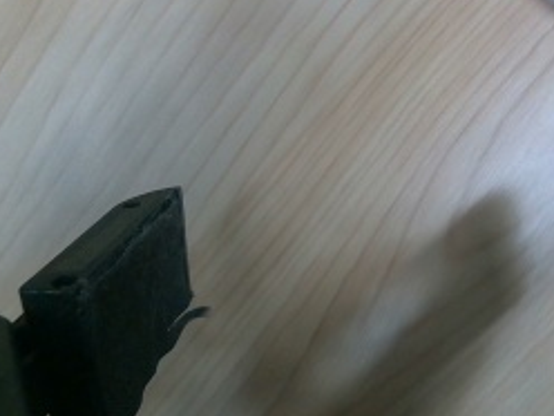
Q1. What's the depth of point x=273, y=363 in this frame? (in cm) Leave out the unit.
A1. 11.9

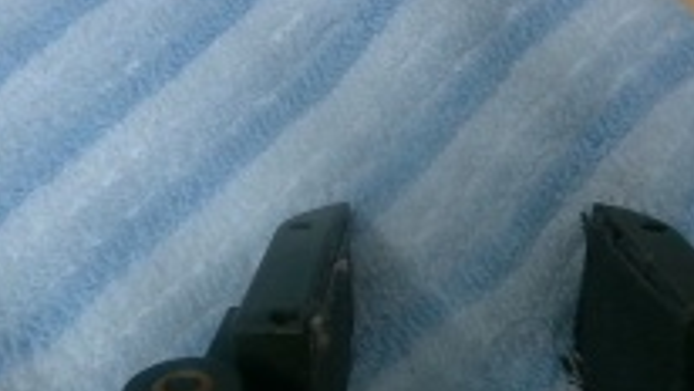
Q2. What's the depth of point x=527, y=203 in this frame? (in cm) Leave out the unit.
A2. 12.1

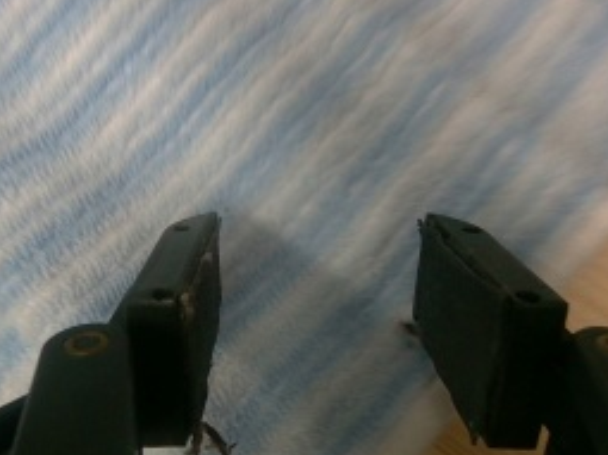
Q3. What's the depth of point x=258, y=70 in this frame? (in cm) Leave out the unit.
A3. 12.6

